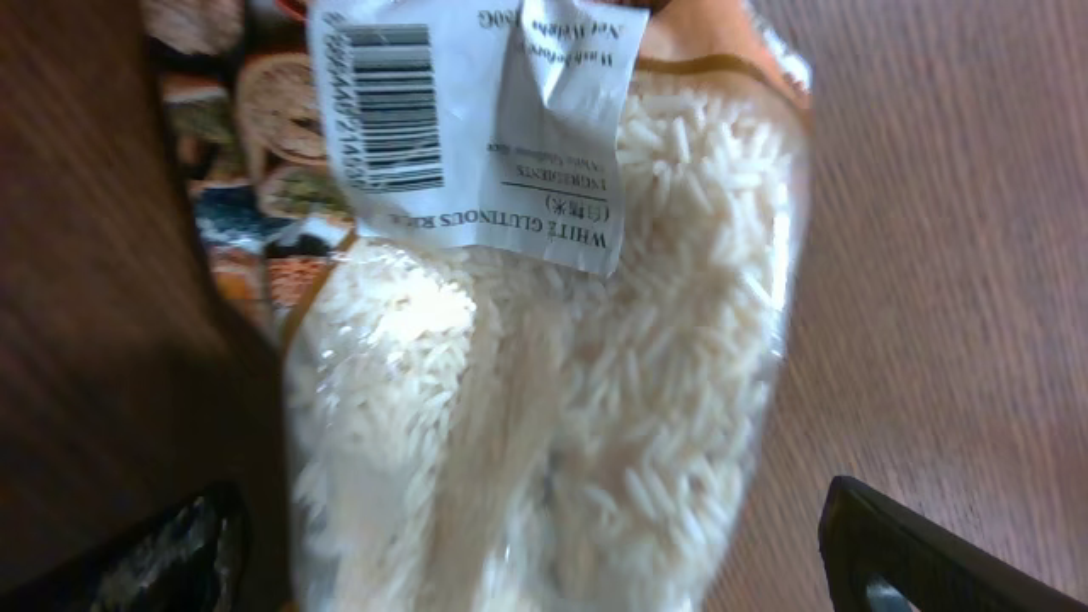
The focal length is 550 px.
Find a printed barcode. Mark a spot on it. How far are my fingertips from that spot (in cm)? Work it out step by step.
Where the fingertips would meet: at (538, 507), depth: about 9.5 cm
Printed barcode: at (391, 48), depth: about 7.9 cm
Ahead = object depth - fingertip depth = 7.9 - 9.5 = -1.6 cm
Right of the fingertips: about -2.1 cm
Down from the fingertips: about -7.2 cm
Distance = sqrt(ahead^2 + right^2 + down^2) = sqrt((-1.6)^2 + (-2.1)^2 + (-7.2)^2) = 7.7 cm
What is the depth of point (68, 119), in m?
0.101
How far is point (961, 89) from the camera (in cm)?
12.0
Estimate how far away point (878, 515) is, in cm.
7.8
